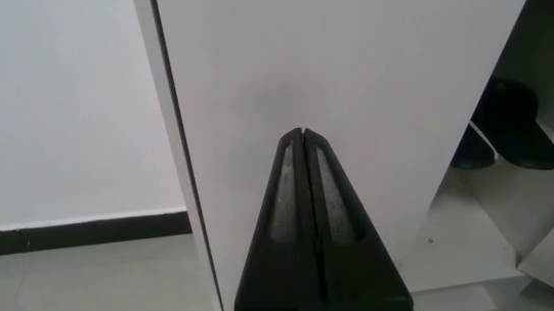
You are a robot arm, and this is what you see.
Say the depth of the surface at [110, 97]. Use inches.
approximately 19.3 inches
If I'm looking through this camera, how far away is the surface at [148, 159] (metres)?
approximately 0.572 metres
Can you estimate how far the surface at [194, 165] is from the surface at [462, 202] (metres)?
approximately 0.542 metres
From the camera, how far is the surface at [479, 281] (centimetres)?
approximately 51.2 centimetres
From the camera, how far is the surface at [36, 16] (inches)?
approximately 16.1 inches
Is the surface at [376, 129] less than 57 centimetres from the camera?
yes
